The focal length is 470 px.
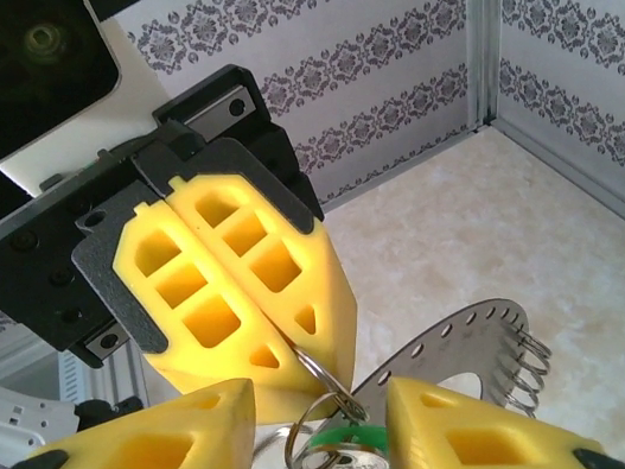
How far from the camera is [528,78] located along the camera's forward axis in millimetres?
748

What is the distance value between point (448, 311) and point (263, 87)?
0.414 m

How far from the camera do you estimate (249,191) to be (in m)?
0.118

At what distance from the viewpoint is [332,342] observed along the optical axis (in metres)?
0.101

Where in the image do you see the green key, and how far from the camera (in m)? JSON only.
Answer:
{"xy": [370, 438], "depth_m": 0.099}

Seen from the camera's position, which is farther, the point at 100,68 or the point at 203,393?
the point at 100,68

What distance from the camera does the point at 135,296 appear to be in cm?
10.6

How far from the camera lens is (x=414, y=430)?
0.070 m

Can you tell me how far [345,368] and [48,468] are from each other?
0.061 metres

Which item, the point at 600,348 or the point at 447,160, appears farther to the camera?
the point at 447,160

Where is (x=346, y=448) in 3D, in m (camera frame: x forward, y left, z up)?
(0.097, -0.007, -0.044)

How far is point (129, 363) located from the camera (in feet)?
2.321

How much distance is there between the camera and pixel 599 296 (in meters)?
0.584

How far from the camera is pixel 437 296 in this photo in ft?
2.116

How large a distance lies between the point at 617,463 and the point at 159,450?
0.066 metres

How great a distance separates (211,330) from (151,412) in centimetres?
3.1

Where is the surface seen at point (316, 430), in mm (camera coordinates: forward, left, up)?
(103, -1, -43)

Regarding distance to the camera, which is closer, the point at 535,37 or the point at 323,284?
the point at 323,284
